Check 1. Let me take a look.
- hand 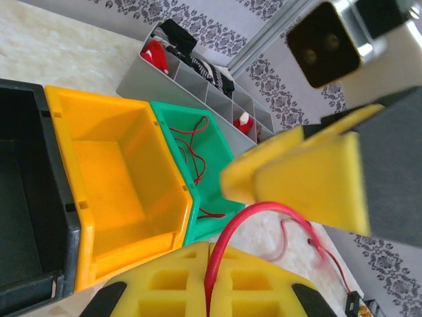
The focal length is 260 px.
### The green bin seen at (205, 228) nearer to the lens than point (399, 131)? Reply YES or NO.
NO

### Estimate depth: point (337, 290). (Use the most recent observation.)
54 cm

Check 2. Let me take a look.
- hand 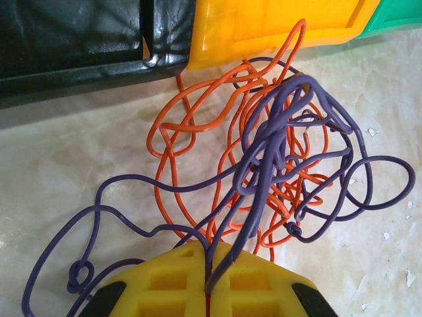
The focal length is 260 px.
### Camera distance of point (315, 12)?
11 cm

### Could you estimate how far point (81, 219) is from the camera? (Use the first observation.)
20 cm

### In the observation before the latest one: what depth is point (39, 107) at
22 cm

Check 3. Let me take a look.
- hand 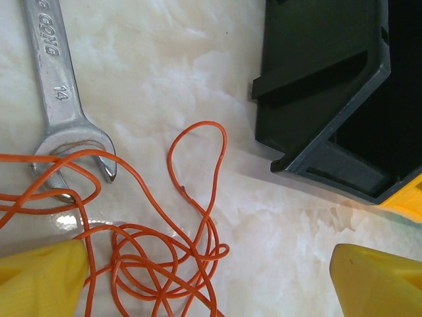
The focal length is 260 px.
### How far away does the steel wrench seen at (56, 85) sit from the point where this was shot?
10 cm

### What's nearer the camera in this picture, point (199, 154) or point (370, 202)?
point (199, 154)

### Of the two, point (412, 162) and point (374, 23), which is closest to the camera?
point (374, 23)

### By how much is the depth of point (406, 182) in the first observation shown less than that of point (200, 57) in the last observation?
6 cm

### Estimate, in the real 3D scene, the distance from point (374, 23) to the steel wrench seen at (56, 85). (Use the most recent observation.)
13 cm

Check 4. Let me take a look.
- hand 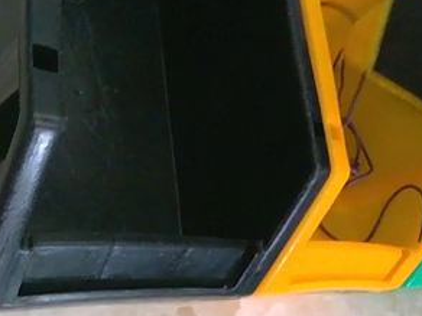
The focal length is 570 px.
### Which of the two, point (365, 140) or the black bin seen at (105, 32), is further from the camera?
point (365, 140)

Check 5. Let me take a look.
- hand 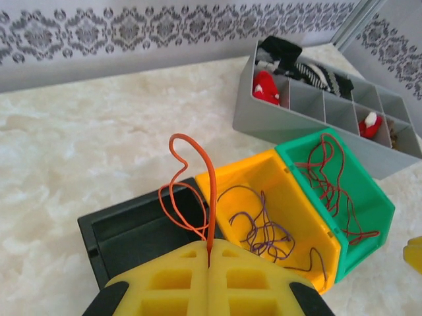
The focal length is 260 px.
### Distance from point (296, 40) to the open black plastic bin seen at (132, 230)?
57 cm

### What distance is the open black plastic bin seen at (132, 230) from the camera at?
31 cm

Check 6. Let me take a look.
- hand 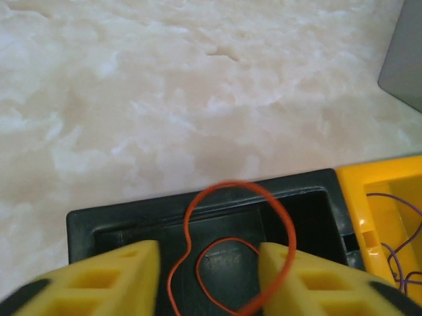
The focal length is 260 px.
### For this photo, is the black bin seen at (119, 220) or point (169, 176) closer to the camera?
the black bin seen at (119, 220)

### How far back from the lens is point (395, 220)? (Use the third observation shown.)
30 cm

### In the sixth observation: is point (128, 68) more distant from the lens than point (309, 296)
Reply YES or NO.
YES

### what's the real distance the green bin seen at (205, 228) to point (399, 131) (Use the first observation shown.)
27 cm

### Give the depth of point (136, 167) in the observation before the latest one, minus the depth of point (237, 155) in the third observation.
20 cm

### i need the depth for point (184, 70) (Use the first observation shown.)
46 cm

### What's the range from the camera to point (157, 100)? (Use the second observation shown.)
11 cm

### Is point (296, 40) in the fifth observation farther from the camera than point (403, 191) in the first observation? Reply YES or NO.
YES

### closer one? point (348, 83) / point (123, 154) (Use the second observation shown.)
point (123, 154)

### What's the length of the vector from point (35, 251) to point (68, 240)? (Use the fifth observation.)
3 cm

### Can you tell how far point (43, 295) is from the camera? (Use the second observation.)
8 cm

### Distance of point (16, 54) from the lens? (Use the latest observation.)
19 cm

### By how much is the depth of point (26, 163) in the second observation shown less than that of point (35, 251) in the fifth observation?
19 cm

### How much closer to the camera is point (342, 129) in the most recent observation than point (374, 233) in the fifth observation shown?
12 cm

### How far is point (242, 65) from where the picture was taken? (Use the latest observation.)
23 cm

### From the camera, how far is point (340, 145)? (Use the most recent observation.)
22 cm

